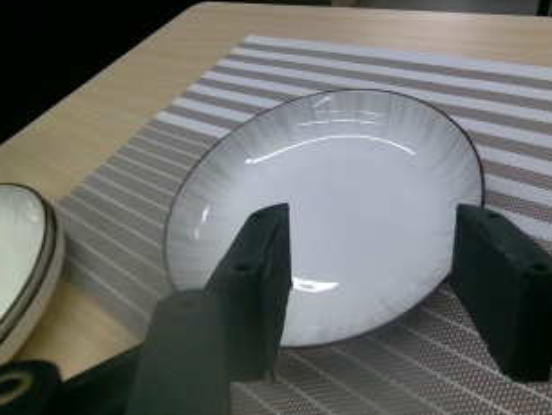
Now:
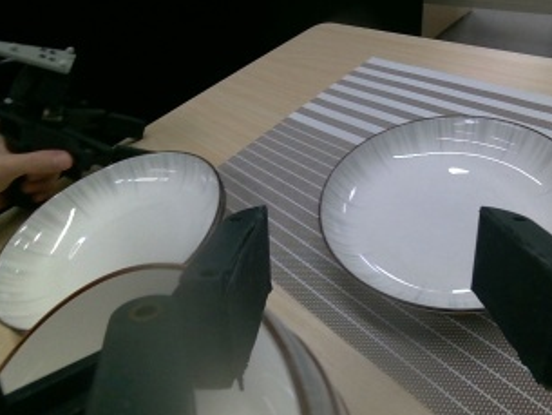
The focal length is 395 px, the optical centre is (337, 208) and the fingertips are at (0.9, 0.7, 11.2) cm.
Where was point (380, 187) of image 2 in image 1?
[250, 190]
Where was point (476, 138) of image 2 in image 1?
[354, 115]
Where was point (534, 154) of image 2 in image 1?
[415, 126]
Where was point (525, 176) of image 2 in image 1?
[409, 153]
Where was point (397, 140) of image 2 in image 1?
[264, 129]
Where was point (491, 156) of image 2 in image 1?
[372, 135]
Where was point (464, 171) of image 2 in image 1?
[345, 156]
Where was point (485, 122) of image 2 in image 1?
[360, 95]
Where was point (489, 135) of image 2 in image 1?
[364, 109]
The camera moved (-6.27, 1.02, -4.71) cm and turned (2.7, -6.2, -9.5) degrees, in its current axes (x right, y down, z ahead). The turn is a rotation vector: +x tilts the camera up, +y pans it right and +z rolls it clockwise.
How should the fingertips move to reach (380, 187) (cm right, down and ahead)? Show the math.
Match in image 1: (250, 190)
Lens distortion: small
Corrected for the turn = (250, 190) rotated by (-2.7, 6.2, 9.5) degrees = (296, 198)
Shift in x = 296 - 380 = -84 px
Pixels from centre = 296 - 337 = -41 px
Depth = (focal length * move right - pixels from centre * move ahead) / shift = (395 * (-6.27) - (-41) * (-4.71)) / (-84) = (-2476.65 - 193.11) / (-84) = -2669.76 / (-84) = 31.8 cm
Right of the camera = (x - centre x) * depth / focal length = (380 - 337) * 31.8 / 395 = 3.5 cm
Down from the camera = (y - centre y) * depth / focal length = (187 - 208) * 31.8 / 395 = -1.7 cm
From the fingertips = (right, down, depth) - fingertips = (3.5, -1.7, 31.8) - (0.9, 0.7, 11.2) = (2.6, -2.4, 20.6) cm
Between the fingers? no
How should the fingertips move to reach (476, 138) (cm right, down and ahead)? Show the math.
Match in image 1: (354, 115)
Lens distortion: small
Corrected for the turn = (354, 115) rotated by (-2.7, 6.2, 9.5) degrees = (410, 141)
Shift in x = 410 - 476 = -66 px
Pixels from centre = 410 - 337 = 73 px
Depth = (focal length * move right - pixels from centre * move ahead) / shift = (395 * (-6.27) - 73 * (-4.71)) / (-66) = (-2476.65 - (-343.83)) / (-66) = -2132.82 / (-66) = 32.3 cm
Right of the camera = (x - centre x) * depth / focal length = (476 - 337) * 32.3 / 395 = 11.4 cm
Down from the camera = (y - centre y) * depth / focal length = (138 - 208) * 32.3 / 395 = -5.7 cm
From the fingertips = (right, down, depth) - fingertips = (11.4, -5.7, 32.3) - (0.9, 0.7, 11.2) = (10.5, -6.4, 21.1) cm
Between the fingers? no
